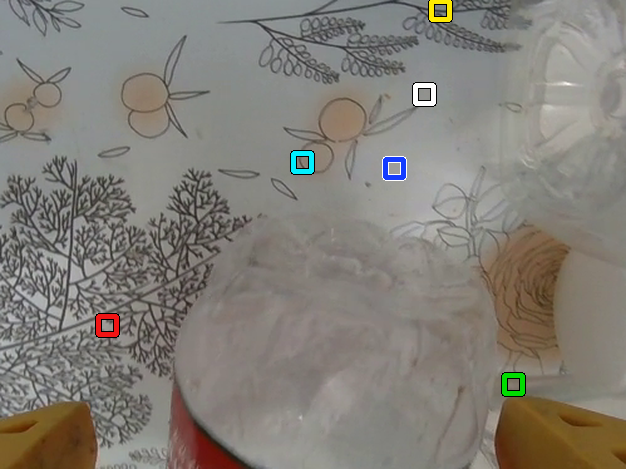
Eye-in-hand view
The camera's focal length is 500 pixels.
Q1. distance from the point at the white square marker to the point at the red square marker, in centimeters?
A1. approx. 10.3 cm

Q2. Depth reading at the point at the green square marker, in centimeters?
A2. approx. 15.3 cm

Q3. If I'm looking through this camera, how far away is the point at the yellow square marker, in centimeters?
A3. approx. 11.7 cm

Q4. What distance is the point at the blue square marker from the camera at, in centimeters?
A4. approx. 12.8 cm

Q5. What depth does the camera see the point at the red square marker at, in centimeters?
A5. approx. 13.3 cm

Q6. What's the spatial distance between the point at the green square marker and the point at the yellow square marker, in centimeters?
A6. approx. 10.9 cm

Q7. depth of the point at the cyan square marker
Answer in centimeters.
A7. approx. 12.5 cm

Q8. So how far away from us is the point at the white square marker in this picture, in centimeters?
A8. approx. 12.3 cm

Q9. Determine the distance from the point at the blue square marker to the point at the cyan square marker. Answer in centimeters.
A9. approx. 2.4 cm

